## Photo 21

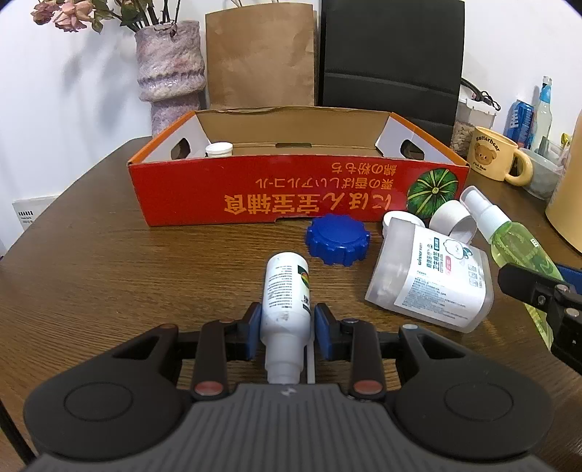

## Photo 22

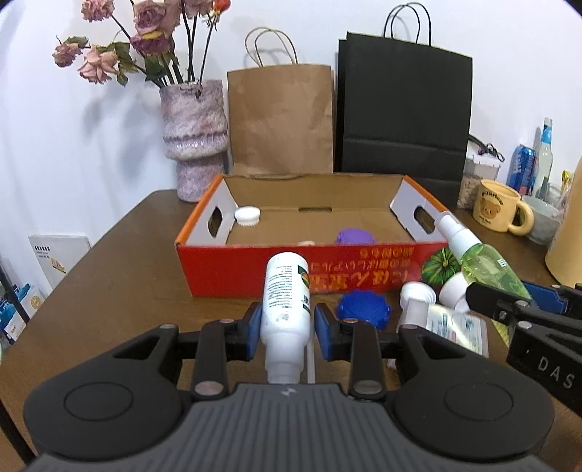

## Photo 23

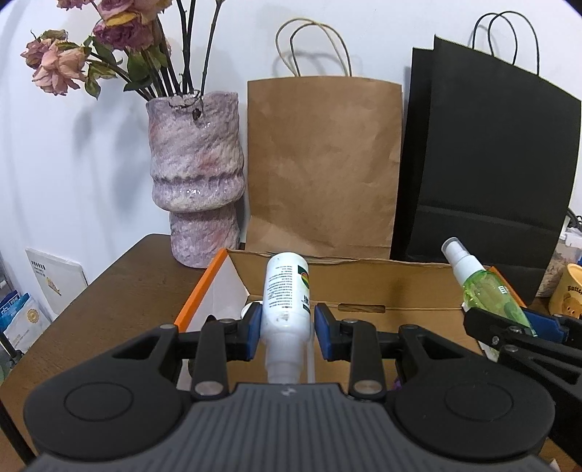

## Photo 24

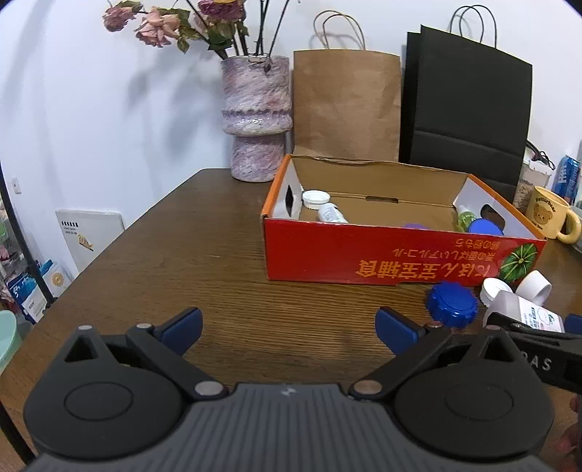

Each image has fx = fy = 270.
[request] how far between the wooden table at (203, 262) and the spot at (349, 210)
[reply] 23.5 centimeters
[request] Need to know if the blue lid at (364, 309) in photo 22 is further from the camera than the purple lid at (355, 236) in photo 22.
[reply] nope
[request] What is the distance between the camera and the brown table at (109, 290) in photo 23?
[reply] 32.6 centimeters
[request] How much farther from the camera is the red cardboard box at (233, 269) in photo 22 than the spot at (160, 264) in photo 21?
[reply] 5.6 centimeters
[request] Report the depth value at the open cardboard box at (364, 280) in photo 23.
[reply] 30.2 centimeters
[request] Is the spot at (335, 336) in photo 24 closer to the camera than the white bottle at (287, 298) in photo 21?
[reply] nope
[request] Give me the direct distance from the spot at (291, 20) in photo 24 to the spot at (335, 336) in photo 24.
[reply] 58.0 centimeters
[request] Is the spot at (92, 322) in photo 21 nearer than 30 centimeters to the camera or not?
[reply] yep
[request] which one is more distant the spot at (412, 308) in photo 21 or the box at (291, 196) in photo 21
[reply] the box at (291, 196) in photo 21
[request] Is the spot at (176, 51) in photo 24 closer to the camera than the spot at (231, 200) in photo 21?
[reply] nope
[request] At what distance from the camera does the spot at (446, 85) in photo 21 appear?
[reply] 37.1 centimeters
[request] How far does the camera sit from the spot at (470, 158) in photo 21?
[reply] 41.9 centimeters
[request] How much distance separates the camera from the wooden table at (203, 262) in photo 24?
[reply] 30.0 centimeters
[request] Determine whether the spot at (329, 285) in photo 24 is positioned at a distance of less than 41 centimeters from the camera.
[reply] yep
